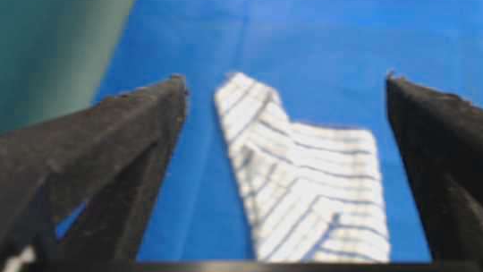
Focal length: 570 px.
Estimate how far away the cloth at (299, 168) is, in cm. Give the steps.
Real span ≈ 14.6 cm
Opposite edges: (236, 178), (376, 157)
Span in the image = √((376 − 236)² + (178 − 157)²) = 142 px
Distance from the camera = focal length × real span / span in the image = 570 × 14.6 / 142 = 58.6 cm
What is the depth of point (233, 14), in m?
0.745
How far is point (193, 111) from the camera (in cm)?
64.6
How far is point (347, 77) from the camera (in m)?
0.668
